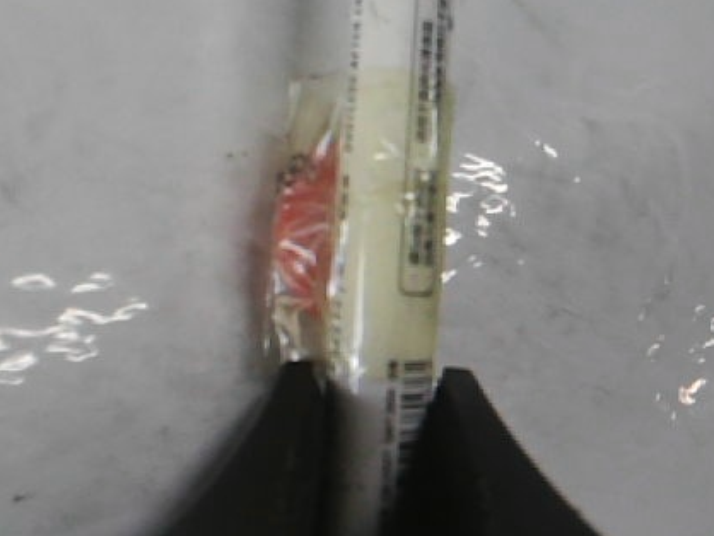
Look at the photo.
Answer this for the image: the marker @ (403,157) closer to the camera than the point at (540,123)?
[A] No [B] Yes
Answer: [B]
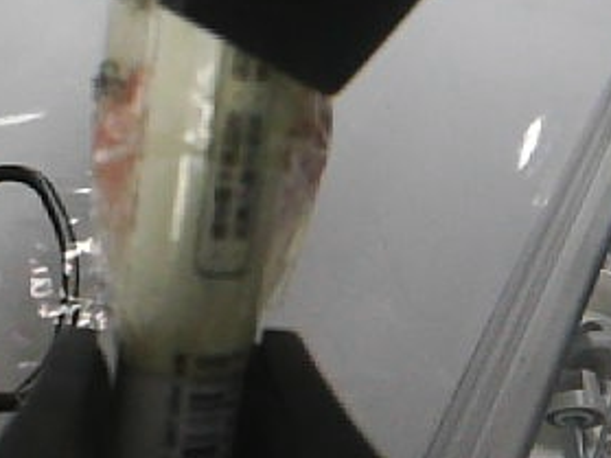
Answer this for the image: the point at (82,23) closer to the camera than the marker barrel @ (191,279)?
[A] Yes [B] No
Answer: [B]
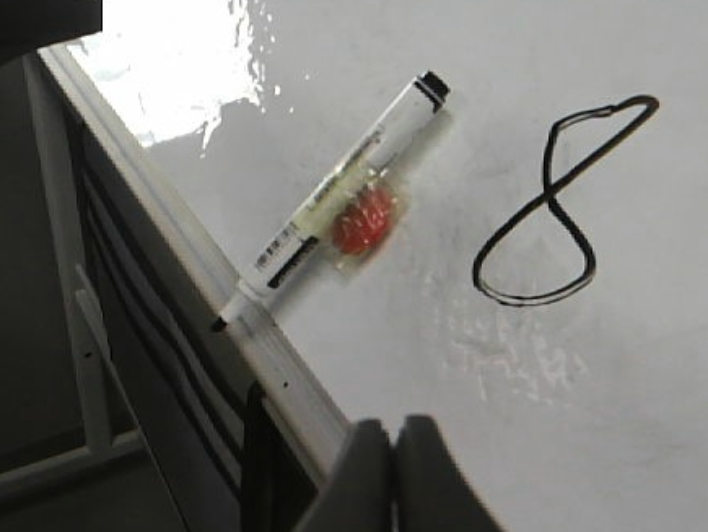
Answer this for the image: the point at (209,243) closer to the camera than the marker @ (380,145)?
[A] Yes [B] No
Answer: [B]
